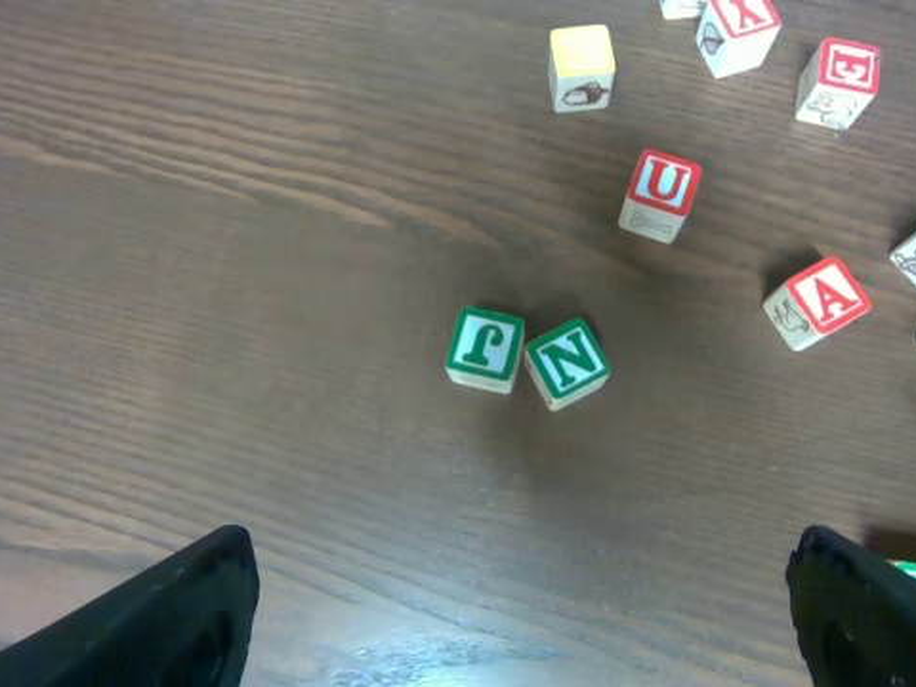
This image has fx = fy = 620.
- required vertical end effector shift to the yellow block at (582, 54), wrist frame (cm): 7 up
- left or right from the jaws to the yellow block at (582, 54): right
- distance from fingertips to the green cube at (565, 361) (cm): 18
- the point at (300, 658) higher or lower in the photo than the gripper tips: lower
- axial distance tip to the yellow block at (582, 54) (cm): 28
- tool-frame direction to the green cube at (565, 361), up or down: down
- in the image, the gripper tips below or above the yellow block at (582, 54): below
